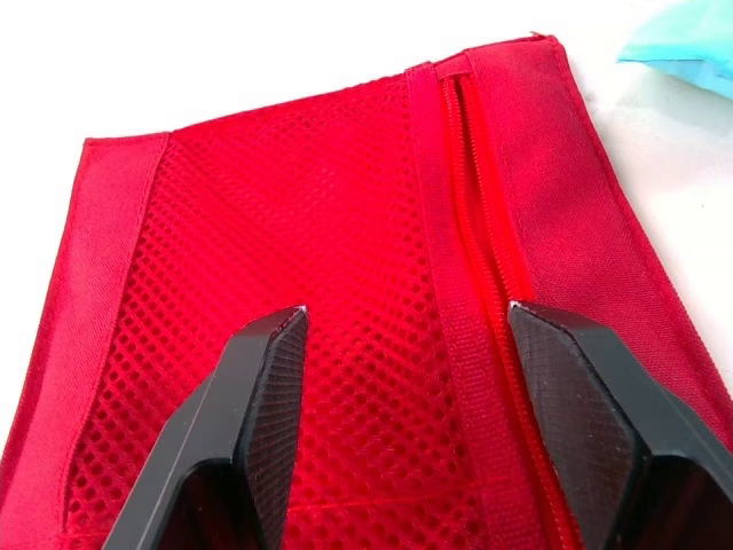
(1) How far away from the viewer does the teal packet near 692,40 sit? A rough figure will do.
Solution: Roughly 5 inches from the viewpoint.
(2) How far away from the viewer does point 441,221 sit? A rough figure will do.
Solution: Roughly 5 inches from the viewpoint.
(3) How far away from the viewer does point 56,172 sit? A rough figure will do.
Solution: Roughly 7 inches from the viewpoint.
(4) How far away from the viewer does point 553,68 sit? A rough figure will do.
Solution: Roughly 6 inches from the viewpoint.
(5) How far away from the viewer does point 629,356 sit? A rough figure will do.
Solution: Roughly 3 inches from the viewpoint.
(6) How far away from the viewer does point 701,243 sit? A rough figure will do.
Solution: Roughly 4 inches from the viewpoint.
